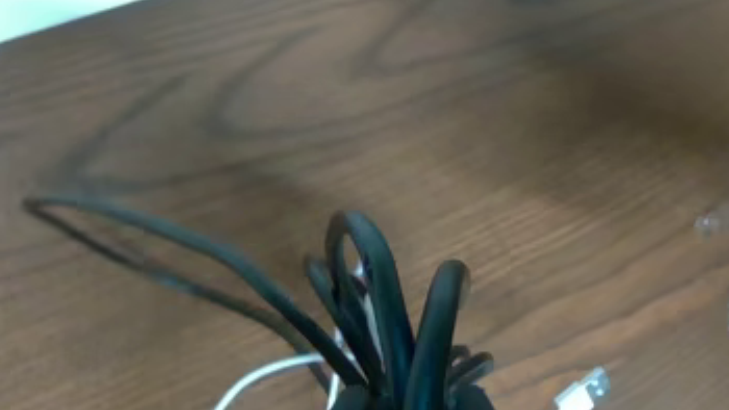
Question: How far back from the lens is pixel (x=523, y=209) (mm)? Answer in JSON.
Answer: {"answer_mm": 428}

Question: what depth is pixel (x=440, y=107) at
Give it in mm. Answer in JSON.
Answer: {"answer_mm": 450}

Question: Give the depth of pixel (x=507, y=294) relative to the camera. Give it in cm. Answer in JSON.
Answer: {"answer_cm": 40.6}

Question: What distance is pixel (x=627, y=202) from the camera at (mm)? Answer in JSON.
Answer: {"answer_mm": 438}

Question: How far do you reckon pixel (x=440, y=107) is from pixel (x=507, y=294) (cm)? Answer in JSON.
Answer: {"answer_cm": 13.2}

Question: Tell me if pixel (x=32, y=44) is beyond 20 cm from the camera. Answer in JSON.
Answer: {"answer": true}

